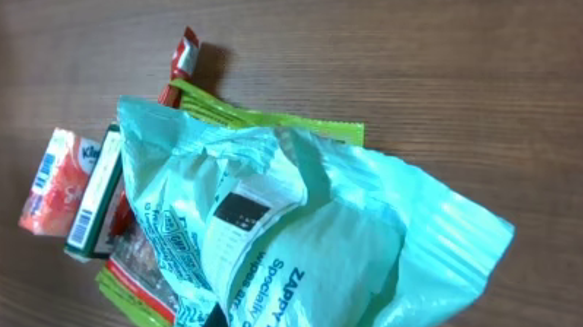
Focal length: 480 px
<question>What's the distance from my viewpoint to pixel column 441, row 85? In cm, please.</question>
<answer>about 28.0 centimeters</answer>
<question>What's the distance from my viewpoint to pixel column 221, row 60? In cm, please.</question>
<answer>about 34.9 centimeters</answer>
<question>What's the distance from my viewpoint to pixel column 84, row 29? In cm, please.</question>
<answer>about 42.1 centimeters</answer>
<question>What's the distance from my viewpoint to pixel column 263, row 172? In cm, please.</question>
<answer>about 9.4 centimeters</answer>
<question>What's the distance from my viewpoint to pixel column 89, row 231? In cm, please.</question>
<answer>about 32.0 centimeters</answer>
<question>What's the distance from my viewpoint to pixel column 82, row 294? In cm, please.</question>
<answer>about 35.4 centimeters</answer>
